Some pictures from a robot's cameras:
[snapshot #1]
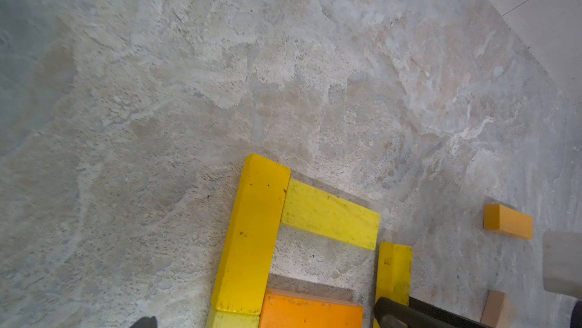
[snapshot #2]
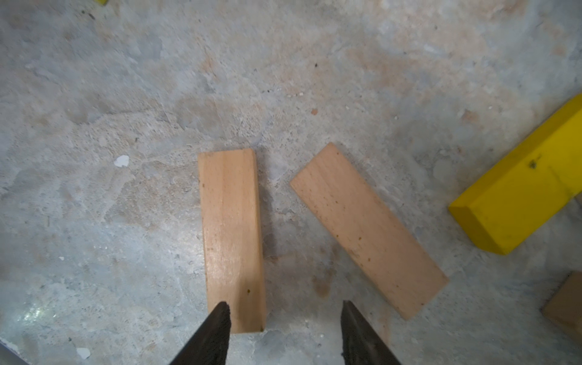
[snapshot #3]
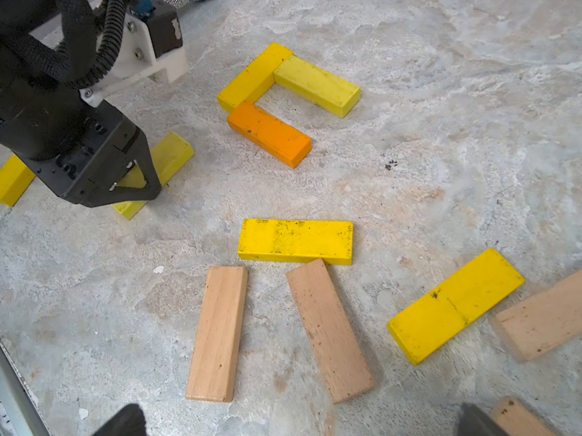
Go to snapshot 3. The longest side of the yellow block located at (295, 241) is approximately 0.091 m.
